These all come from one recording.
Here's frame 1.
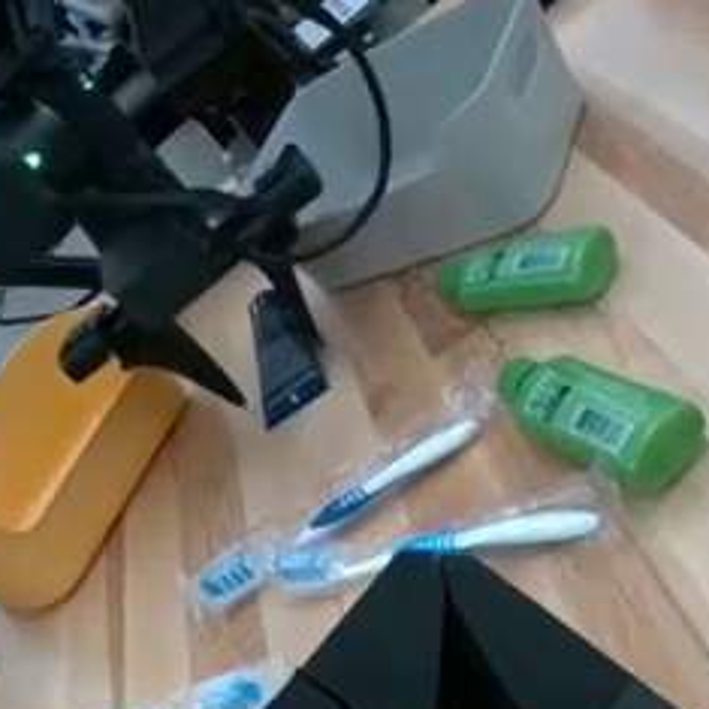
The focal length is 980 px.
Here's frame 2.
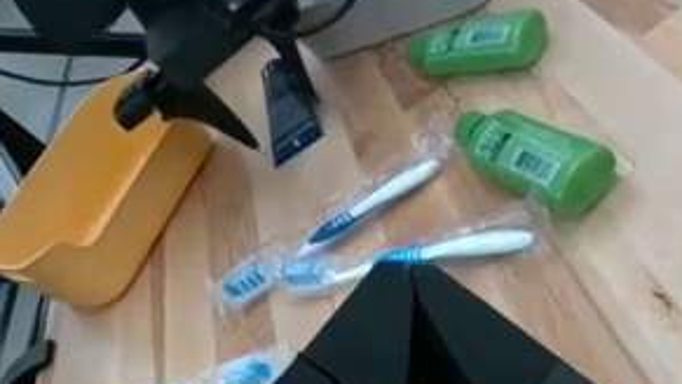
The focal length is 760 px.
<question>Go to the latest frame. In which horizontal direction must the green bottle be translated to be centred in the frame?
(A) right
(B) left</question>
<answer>B</answer>
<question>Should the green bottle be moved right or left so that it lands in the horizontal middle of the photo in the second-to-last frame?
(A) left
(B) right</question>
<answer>A</answer>
